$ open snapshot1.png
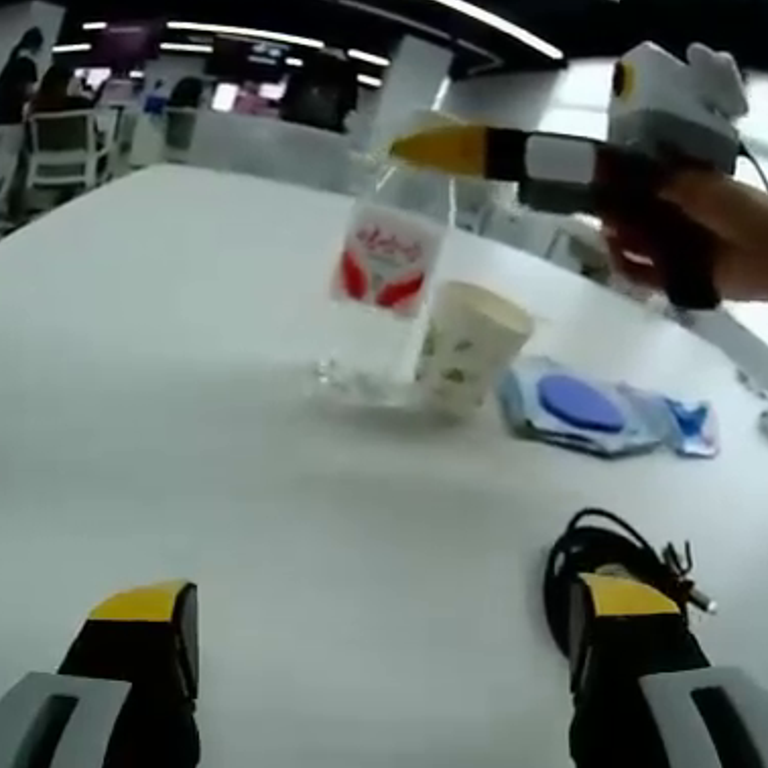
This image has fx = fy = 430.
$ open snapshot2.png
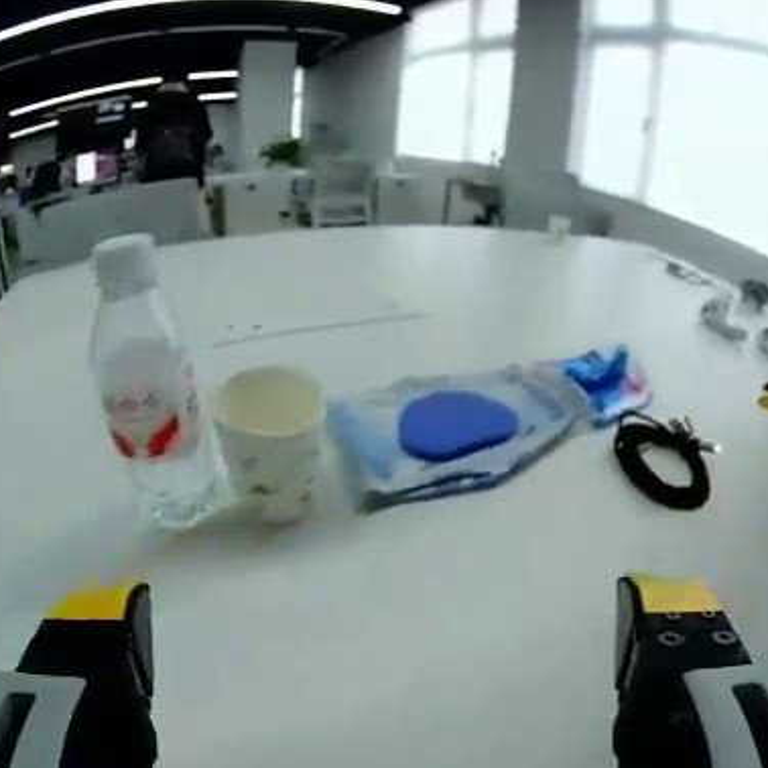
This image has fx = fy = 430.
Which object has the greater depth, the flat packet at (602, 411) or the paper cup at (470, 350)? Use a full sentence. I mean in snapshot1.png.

Of the flat packet at (602, 411) and the paper cup at (470, 350), the one sitting further away is the flat packet.

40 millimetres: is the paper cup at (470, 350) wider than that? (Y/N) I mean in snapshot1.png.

Y

